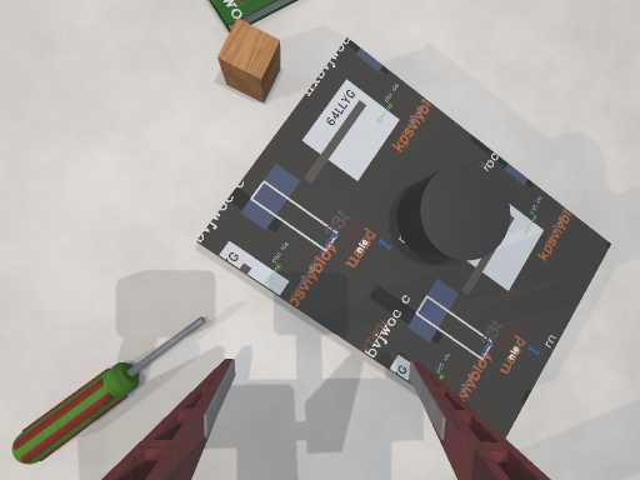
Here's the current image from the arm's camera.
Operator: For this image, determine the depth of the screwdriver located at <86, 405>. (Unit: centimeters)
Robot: Looks like 16.0 centimeters.
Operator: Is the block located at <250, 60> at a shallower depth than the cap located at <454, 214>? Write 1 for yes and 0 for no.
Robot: 0
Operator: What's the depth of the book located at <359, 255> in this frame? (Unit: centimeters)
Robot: That's 17.0 centimeters.
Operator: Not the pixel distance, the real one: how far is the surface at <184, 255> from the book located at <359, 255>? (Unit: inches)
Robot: It's about 4.6 inches.
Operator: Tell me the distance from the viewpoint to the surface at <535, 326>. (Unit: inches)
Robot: The depth is 7.2 inches.
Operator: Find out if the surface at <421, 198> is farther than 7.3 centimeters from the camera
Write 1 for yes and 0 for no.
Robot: 1
